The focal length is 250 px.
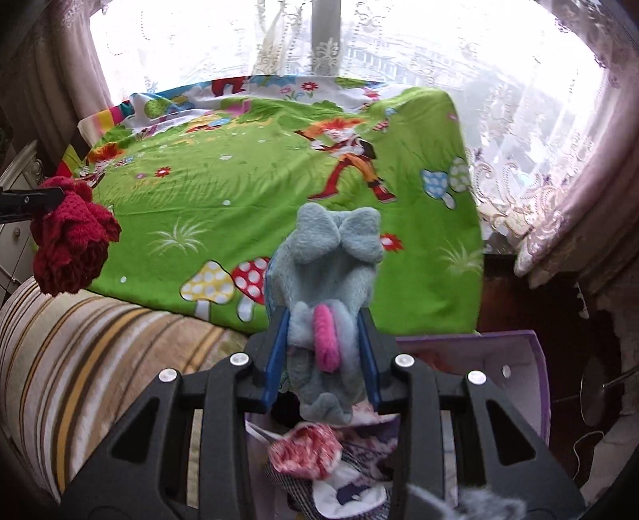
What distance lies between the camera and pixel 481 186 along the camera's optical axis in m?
0.703

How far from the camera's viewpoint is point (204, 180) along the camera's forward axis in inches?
13.58

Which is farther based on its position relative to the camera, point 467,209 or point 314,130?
point 314,130

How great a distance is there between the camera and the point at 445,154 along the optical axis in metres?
0.294

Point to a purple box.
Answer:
(530, 360)

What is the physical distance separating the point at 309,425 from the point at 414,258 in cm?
20.0

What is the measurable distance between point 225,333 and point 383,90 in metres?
0.612

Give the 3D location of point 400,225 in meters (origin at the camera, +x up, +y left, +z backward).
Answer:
(0.029, -0.095, -0.291)

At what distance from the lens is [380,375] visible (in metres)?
0.074

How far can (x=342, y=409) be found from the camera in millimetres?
98

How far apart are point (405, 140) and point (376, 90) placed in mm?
297

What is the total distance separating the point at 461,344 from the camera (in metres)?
0.210

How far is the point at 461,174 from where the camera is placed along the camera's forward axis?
276 mm

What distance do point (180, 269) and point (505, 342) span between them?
388 millimetres

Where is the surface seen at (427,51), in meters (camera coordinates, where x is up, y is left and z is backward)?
(0.516, -0.272, -0.442)

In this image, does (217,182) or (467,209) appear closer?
(467,209)

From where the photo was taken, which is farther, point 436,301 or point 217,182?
point 217,182

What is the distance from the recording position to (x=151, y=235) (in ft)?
0.912

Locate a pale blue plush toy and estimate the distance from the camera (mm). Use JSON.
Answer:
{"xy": [330, 272], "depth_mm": 133}
